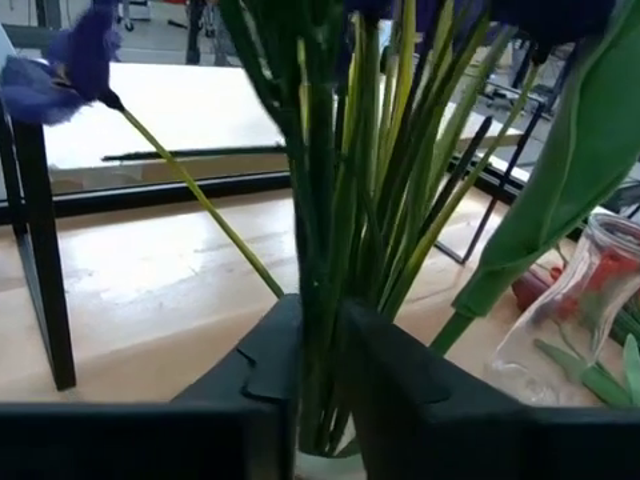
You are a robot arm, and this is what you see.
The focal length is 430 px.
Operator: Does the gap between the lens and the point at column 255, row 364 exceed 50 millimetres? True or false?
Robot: True
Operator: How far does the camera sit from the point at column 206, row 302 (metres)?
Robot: Roughly 0.343 metres
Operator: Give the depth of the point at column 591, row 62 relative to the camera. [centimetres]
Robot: Roughly 8.5 centimetres
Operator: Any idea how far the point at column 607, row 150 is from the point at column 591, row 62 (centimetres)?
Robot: Roughly 1.8 centimetres
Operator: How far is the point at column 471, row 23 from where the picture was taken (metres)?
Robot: Roughly 0.093 metres
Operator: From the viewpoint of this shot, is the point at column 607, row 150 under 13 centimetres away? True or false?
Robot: True
